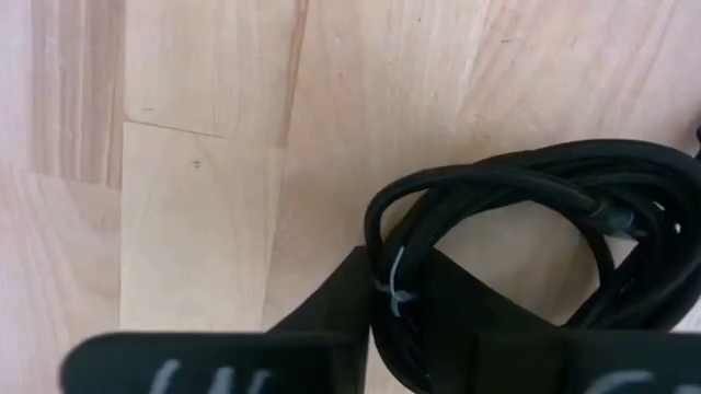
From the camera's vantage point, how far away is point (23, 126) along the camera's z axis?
0.339ft

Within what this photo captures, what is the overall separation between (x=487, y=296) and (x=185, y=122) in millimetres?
91

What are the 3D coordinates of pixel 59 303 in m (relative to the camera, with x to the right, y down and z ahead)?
(-0.099, 0.036, 0.119)

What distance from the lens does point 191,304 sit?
11.7 cm

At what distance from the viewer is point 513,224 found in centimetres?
10.6

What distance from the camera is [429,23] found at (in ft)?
0.305

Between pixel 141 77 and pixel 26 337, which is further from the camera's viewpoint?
pixel 26 337

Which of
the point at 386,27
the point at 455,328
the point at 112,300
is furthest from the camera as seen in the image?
the point at 112,300

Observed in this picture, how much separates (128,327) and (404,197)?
10.4 cm

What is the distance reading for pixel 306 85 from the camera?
0.098 metres

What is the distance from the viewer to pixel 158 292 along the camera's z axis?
0.117 m

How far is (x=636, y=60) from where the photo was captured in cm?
9.4

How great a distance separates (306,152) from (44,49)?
0.254ft

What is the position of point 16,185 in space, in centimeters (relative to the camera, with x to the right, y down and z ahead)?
(-10.3, -0.4, 10.8)

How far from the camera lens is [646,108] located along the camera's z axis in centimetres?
9.7

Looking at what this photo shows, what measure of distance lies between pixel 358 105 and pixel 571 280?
8.5 cm

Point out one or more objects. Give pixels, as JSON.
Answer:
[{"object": "coiled black USB-C cable", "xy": [526, 187]}, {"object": "small white tie", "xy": [393, 292]}, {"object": "coiled ring", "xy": [382, 236]}]

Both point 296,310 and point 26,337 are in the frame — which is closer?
point 296,310
